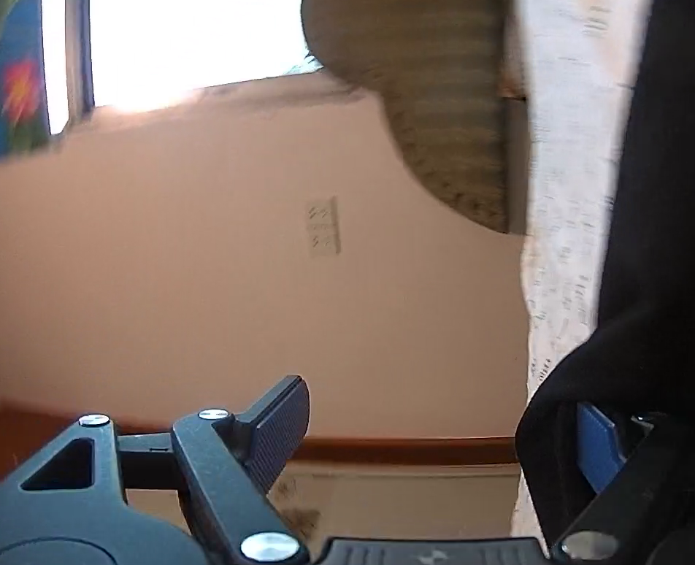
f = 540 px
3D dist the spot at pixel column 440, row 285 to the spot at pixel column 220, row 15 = 1.1 m
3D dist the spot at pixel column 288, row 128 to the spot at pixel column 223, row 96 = 0.2 m
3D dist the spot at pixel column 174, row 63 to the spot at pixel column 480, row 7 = 0.9 m
